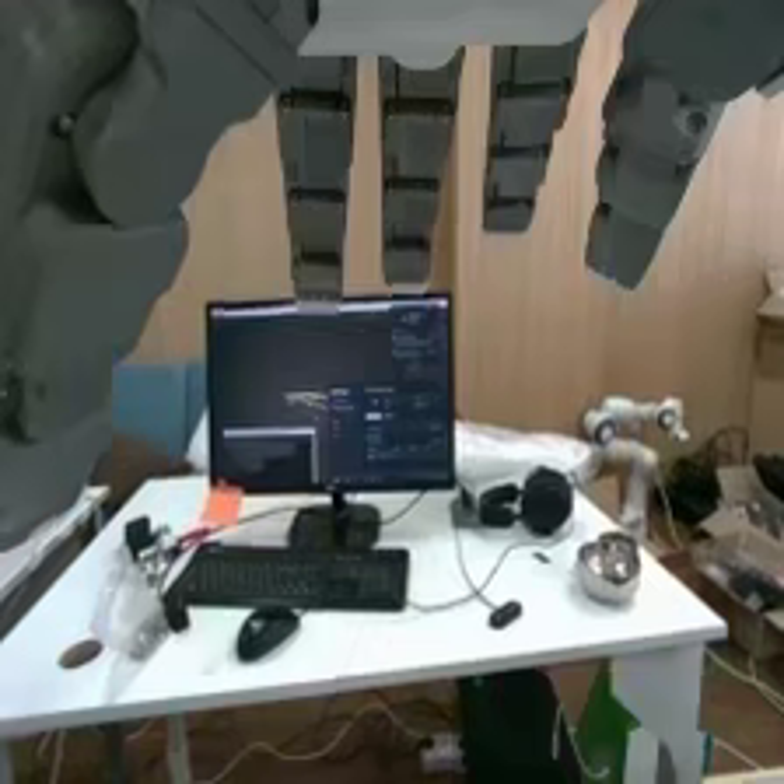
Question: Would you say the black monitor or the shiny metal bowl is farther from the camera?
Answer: The black monitor.

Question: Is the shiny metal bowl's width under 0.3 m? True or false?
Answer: True.

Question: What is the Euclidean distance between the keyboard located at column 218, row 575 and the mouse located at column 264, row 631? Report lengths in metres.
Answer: 0.212 m.

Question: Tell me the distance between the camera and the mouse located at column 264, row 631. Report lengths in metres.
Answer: 0.751 m.

